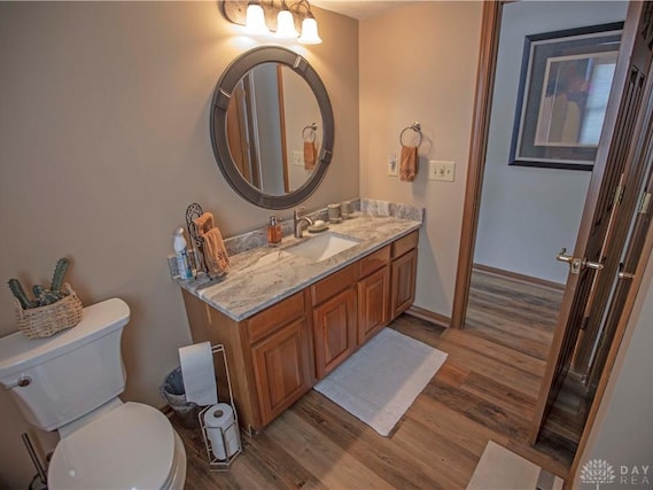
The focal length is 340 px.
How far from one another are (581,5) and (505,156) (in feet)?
3.71

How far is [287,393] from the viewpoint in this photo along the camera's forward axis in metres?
1.78

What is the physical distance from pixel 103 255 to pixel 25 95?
2.10ft

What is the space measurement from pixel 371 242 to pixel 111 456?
1.54 metres

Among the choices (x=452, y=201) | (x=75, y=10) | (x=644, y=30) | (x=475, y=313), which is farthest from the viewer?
(x=475, y=313)

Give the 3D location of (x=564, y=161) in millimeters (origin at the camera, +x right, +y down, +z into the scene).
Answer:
(1934, -681, 2646)

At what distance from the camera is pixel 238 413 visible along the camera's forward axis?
177cm

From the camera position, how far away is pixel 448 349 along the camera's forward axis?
2.31 meters

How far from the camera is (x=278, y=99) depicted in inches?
78.8

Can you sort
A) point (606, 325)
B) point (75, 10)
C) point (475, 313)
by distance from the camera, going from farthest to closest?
point (475, 313) > point (606, 325) > point (75, 10)

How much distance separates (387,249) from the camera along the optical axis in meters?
2.19

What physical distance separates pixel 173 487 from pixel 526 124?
329 cm

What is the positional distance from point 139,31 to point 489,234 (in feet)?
10.3

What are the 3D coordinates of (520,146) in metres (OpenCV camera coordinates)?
(1.68, -0.85, 2.84)

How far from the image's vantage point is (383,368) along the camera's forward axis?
2.15 m

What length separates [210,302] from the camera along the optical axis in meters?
1.53

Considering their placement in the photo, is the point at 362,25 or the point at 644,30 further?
the point at 362,25

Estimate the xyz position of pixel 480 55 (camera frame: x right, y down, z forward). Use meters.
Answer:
(0.89, -1.09, 1.90)

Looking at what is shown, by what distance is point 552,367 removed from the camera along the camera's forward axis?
56.6 inches

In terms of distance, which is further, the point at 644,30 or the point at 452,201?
the point at 452,201

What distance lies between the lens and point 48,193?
4.36 feet

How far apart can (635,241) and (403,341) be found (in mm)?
1446

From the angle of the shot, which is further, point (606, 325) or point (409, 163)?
point (409, 163)
